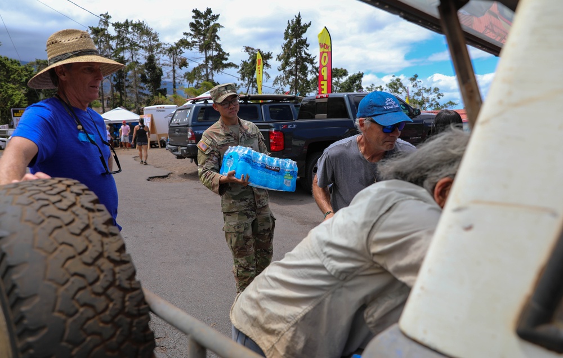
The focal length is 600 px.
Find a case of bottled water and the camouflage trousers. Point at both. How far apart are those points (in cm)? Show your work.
Case of bottled water: at (260, 169), depth ≈ 368.2 cm
Camouflage trousers: at (249, 242), depth ≈ 373.2 cm
Gap in the image plane ≈ 46.3 cm
Depth gap = 373.2 - 368.2 = 5.0 cm
Distance = sqrt(gap in the image plane^2 + depth gap^2) = sqrt(46.3^2 + 5.0^2) = 46.6 cm
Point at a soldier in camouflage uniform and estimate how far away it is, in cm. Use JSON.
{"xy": [235, 189], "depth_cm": 376.1}
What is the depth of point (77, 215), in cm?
195.1
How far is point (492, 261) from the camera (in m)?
1.535
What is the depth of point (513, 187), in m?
1.524
